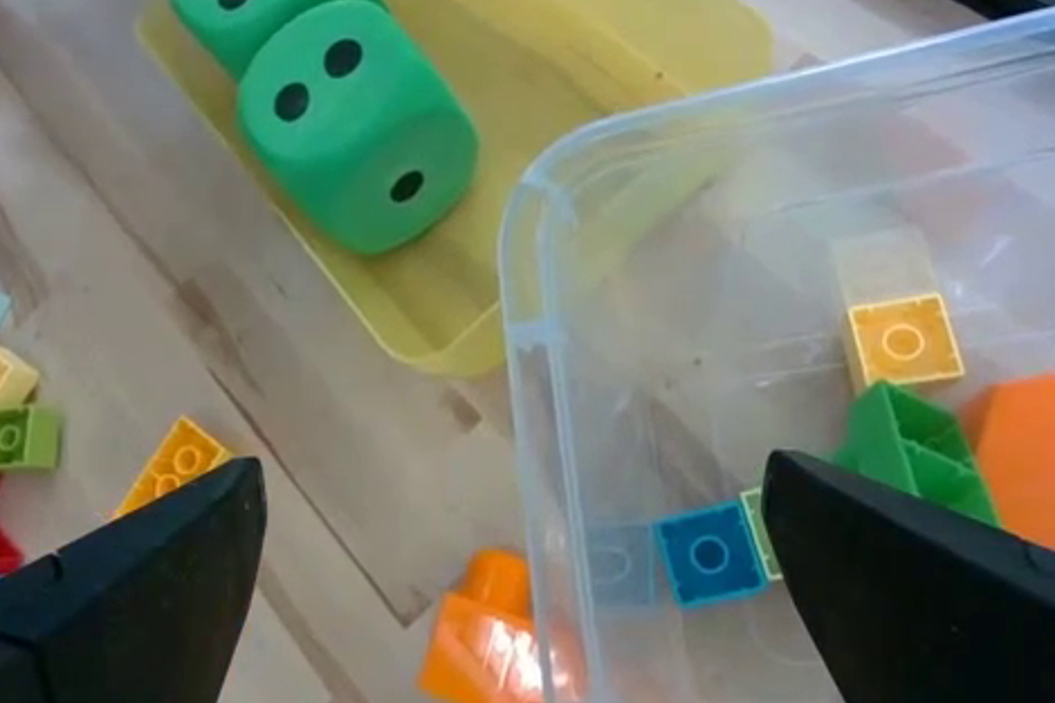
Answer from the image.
Planning a pinch grasp on the smaller blue block at (703, 535): how wide is it?
A. 1.2 inches
B. 2.0 inches
Answer:
A. 1.2 inches
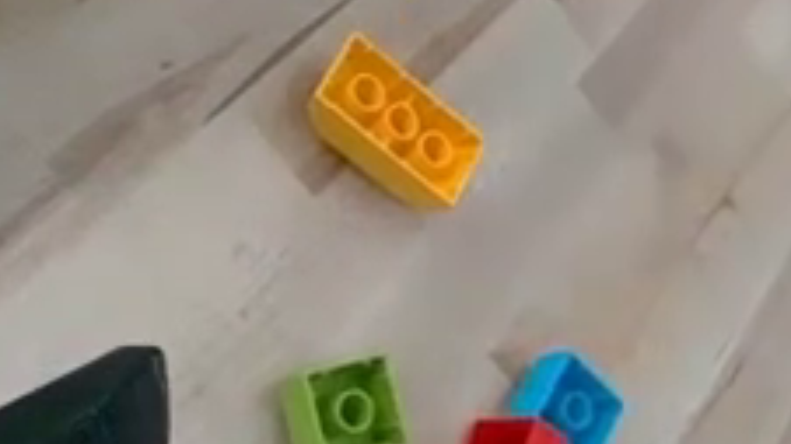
Planning a pinch grasp on the yellow block at (390, 127): how wide is it?
A. 1.5 inches
B. 6.7 inches
C. 14.3 inches
D. 3.1 inches
Answer:
A. 1.5 inches
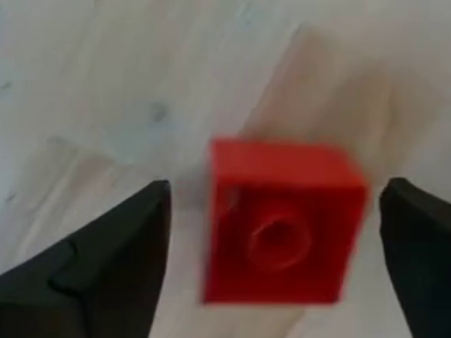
Planning a pinch grasp on the red block at (289, 185): how wide is it?
A. 2.6 inches
B. 0.6 inches
C. 1.2 inches
D. 0.3 inches
Answer:
C. 1.2 inches
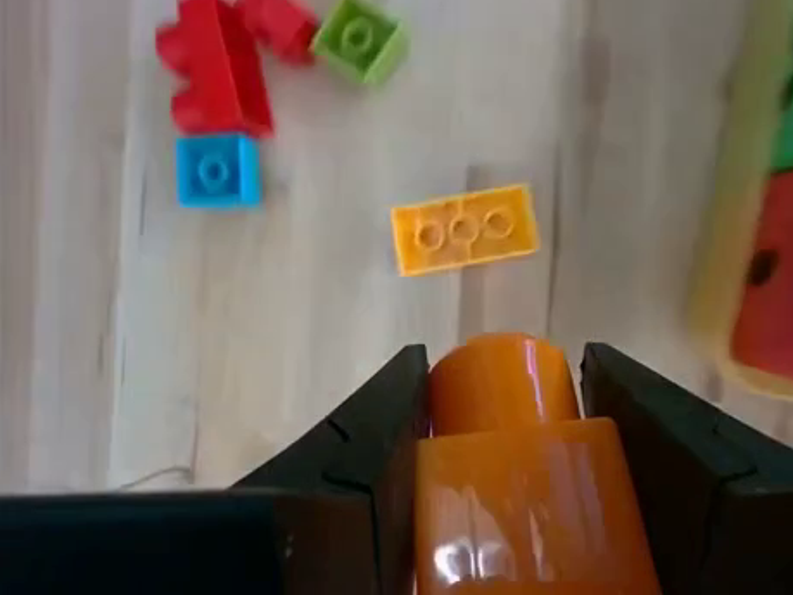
Planning a pinch grasp on the orange block at (472, 229): how wide is it?
A. 1.2 inches
B. 2.0 inches
Answer:
A. 1.2 inches
